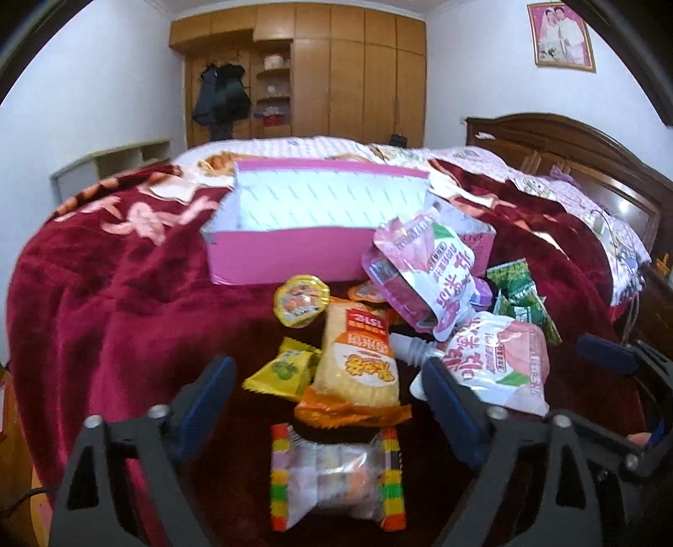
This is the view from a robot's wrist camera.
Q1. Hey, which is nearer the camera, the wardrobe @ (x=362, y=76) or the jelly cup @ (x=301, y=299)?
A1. The closer one is the jelly cup.

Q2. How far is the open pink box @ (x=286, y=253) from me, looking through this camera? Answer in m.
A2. Depth: 0.194 metres.

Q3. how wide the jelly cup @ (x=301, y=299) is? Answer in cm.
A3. Roughly 3.9 centimetres.

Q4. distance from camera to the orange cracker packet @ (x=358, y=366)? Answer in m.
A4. 0.118 metres from the camera.

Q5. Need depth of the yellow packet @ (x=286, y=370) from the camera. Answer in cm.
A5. 13.2 centimetres from the camera.

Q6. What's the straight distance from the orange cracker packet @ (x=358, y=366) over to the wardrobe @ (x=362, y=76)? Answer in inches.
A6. About 126.0 inches.

